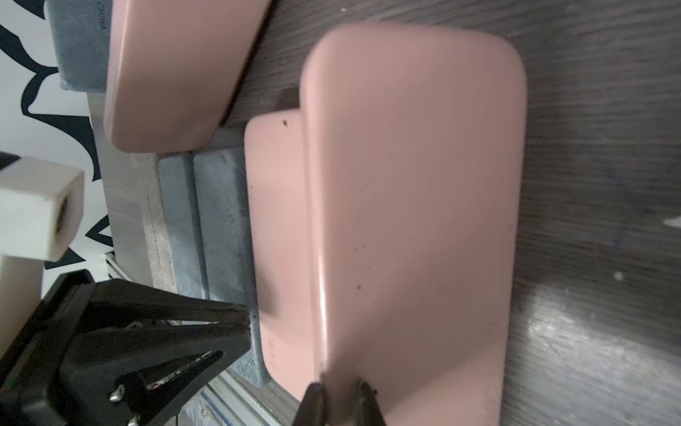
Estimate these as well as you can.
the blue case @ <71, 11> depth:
0.252 metres
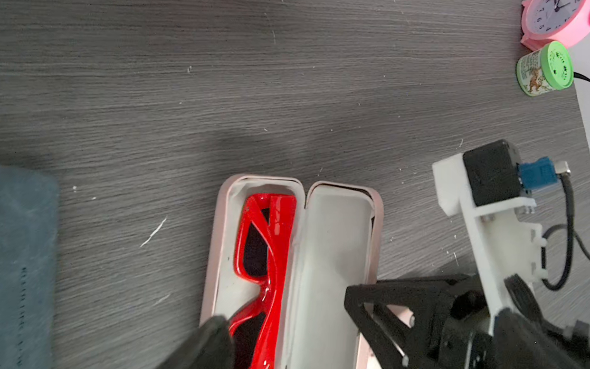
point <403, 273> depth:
0.335 metres
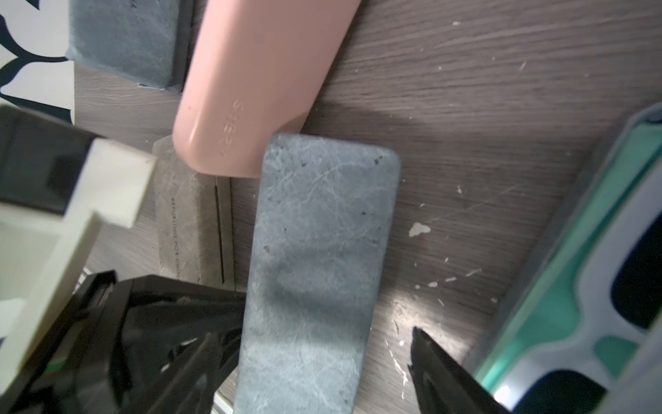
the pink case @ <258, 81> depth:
0.114 metres
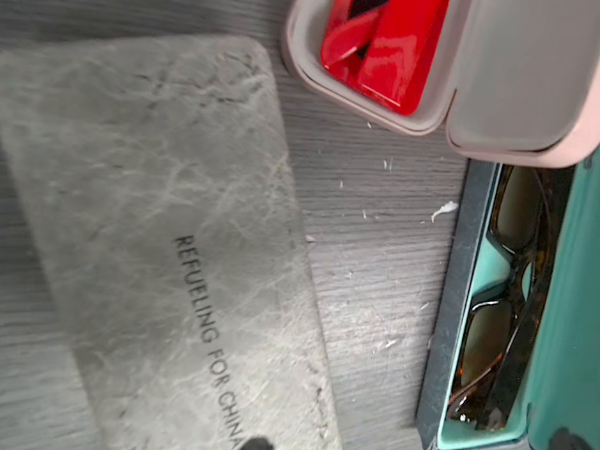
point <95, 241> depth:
0.122 metres
